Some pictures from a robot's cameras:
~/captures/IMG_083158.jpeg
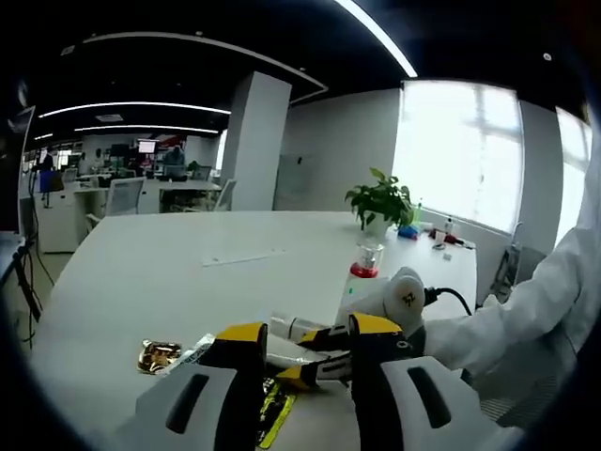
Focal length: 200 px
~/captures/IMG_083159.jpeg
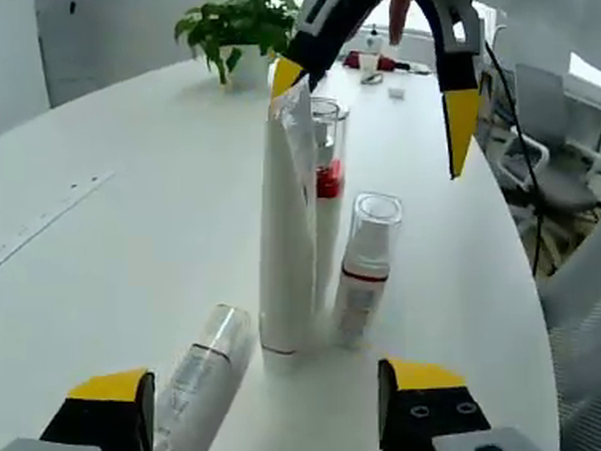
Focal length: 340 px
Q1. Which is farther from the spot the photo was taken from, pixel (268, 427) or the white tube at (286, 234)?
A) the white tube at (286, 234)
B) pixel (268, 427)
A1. B

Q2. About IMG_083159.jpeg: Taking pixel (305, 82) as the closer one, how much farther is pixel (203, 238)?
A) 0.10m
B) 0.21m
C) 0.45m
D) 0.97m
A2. B

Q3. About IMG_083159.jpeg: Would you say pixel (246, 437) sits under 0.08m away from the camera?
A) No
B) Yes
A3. A

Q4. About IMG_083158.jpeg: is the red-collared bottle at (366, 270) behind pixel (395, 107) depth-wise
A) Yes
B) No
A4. B

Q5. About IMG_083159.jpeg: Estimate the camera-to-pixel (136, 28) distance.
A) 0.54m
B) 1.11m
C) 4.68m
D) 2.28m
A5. D

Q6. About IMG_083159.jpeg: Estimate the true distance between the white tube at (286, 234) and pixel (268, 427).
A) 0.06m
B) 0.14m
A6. B

